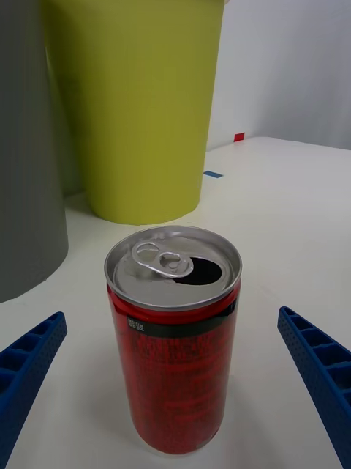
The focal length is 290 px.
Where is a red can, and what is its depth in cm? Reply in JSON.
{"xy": [175, 308], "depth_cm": 9.0}
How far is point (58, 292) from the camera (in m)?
0.249
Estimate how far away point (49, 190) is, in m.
0.247
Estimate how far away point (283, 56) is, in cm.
67.7
